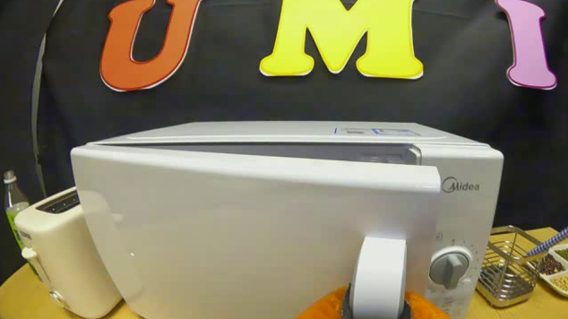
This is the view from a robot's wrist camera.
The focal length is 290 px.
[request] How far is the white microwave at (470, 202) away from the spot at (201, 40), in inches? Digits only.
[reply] 23.3
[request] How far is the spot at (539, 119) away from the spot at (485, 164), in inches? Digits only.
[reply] 20.6
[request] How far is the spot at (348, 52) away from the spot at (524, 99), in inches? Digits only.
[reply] 16.1
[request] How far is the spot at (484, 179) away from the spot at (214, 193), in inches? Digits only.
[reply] 6.8
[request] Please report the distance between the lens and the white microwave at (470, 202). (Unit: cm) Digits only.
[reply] 16.6
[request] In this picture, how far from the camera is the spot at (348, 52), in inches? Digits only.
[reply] 20.7
